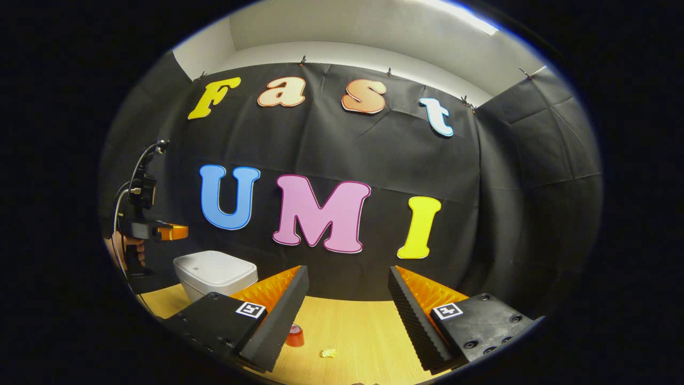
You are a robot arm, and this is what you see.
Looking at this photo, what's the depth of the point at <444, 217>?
64.9 centimeters.
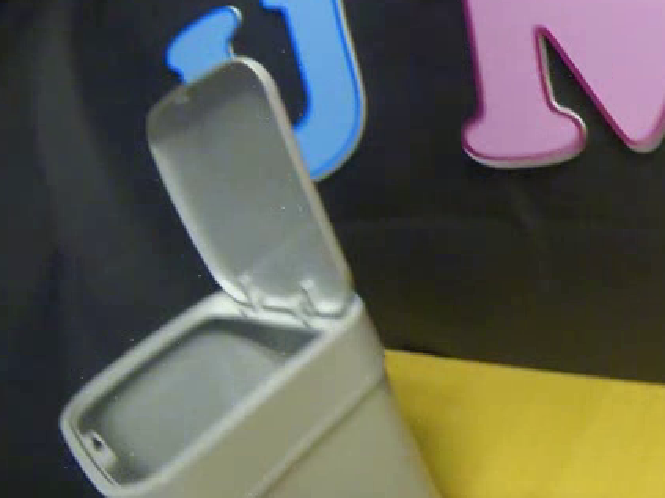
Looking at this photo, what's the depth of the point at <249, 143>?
31.3 centimeters.
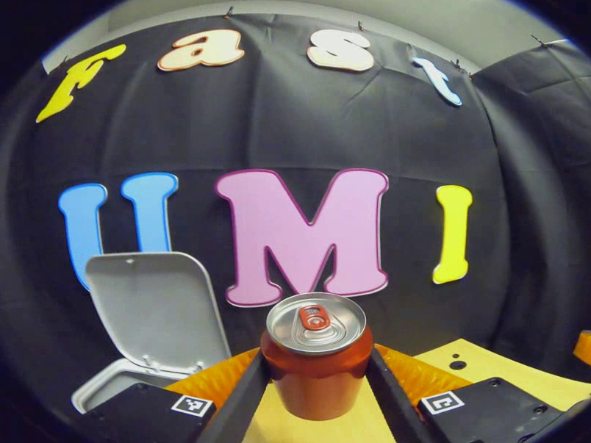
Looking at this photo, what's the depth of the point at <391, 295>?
49.6 centimeters.
